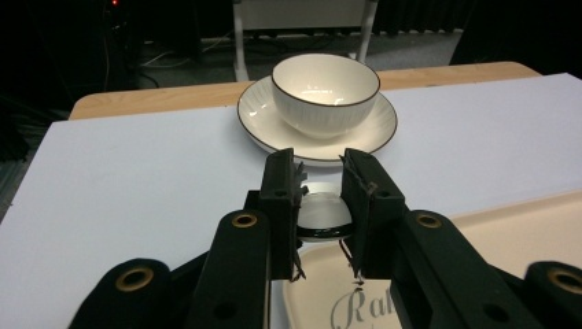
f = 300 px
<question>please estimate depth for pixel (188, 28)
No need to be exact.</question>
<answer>Close to 147 centimeters.</answer>
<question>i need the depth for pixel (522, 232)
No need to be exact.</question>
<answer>Around 27 centimeters.</answer>
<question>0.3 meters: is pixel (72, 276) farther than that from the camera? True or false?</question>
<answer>False.</answer>
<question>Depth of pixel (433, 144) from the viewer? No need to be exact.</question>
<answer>The depth is 36 centimeters.</answer>
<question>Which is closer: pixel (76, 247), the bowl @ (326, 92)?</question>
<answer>Pixel (76, 247).</answer>
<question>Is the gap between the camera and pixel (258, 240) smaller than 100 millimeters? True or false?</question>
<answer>True.</answer>
